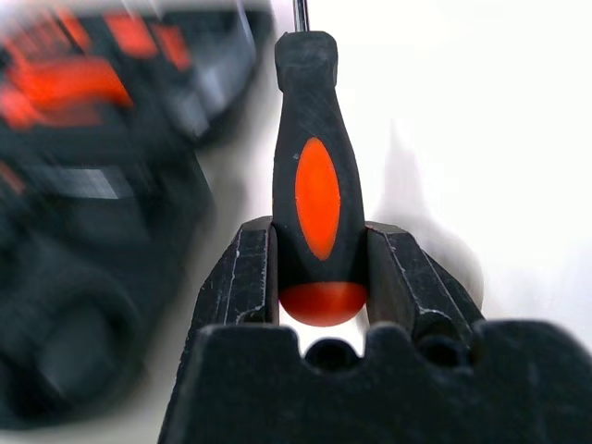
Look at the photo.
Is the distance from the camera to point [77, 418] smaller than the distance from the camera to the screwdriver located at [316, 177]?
no
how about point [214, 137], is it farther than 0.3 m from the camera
no
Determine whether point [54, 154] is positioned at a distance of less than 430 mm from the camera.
yes
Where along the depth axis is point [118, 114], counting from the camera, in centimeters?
It's 20.7 cm away.
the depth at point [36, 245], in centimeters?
About 17.7 cm from the camera.
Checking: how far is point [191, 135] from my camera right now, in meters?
Somewhere near 0.195 m.
